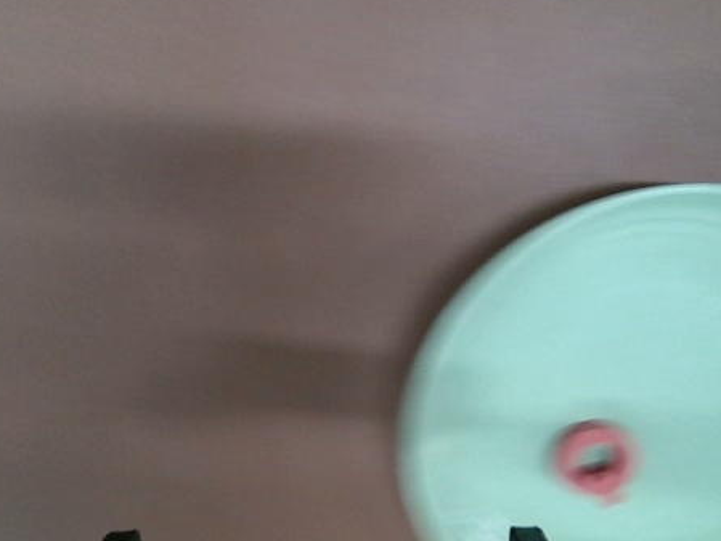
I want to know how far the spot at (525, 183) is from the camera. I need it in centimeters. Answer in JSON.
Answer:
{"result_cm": 23.7}
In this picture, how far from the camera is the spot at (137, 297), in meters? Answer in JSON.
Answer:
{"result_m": 0.255}
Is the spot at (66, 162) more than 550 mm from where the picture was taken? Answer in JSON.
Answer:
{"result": false}
